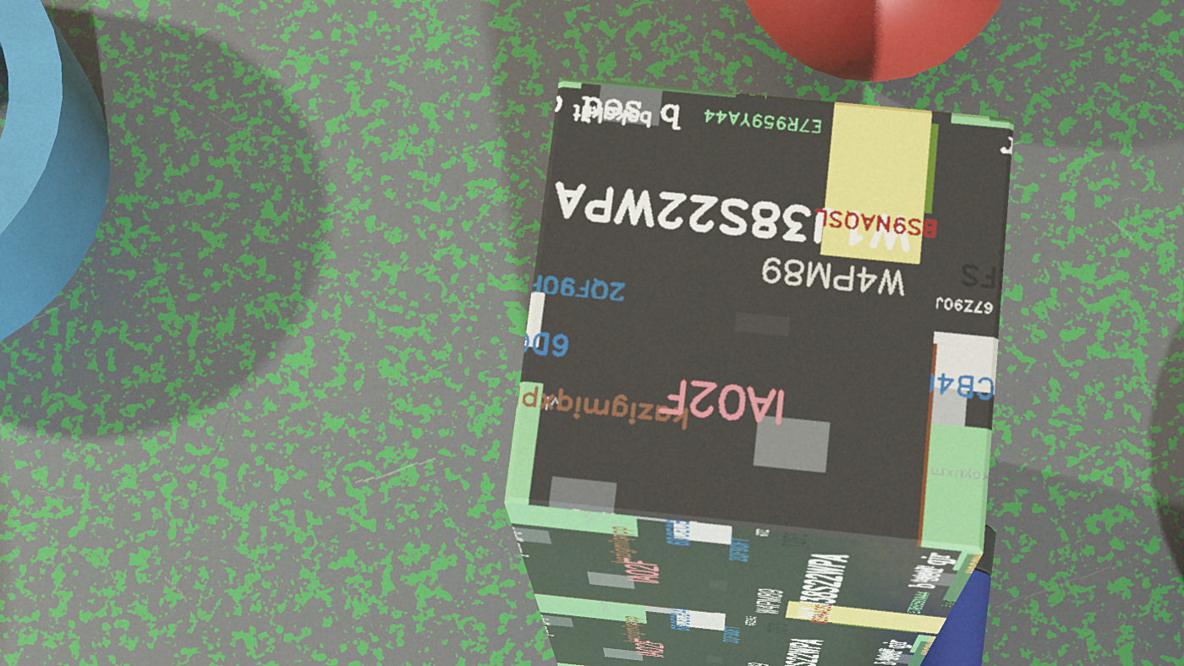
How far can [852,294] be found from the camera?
1.230ft

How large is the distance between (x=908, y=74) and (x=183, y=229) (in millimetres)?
181

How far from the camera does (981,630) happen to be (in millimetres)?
549

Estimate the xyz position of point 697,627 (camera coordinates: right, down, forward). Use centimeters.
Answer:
(2.0, 5.5, 45.2)

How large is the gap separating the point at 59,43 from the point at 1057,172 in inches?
9.49

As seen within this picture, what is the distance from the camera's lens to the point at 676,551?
38.8 centimetres

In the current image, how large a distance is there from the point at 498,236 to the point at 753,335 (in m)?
0.227

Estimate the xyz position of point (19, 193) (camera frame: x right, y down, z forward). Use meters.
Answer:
(-0.130, -0.032, 0.551)

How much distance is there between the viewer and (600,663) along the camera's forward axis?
50.7 centimetres

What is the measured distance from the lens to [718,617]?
0.440 metres

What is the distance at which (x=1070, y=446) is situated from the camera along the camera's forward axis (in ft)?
1.882

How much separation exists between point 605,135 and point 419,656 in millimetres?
214

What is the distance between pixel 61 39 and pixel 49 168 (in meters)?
0.037

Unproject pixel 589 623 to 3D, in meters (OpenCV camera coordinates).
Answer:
(0.000, 0.055, 0.461)

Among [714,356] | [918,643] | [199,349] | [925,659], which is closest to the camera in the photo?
[714,356]

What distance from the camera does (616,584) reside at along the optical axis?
0.421m

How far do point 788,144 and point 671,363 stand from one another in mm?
40

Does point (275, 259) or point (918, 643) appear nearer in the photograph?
point (918, 643)

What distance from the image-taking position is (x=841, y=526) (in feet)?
1.196

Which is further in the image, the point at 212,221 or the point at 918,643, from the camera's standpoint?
the point at 212,221

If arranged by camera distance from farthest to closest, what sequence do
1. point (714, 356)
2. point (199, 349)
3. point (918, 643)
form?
point (199, 349), point (918, 643), point (714, 356)

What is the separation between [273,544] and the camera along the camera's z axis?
574 mm

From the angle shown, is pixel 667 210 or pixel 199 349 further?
pixel 199 349
